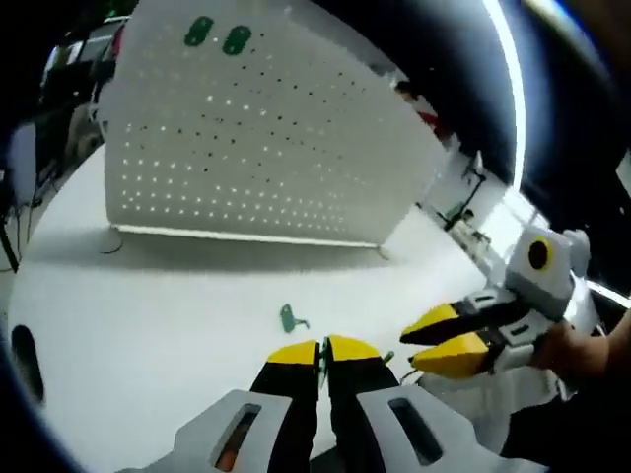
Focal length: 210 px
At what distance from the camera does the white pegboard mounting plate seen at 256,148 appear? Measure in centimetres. 27.5 centimetres
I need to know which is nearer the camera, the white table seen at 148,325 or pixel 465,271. the white table seen at 148,325
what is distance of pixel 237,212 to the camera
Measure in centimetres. 33.7 centimetres
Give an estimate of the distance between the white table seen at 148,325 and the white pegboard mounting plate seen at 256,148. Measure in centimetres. 28.1 centimetres
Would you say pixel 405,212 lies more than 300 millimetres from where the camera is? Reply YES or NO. YES
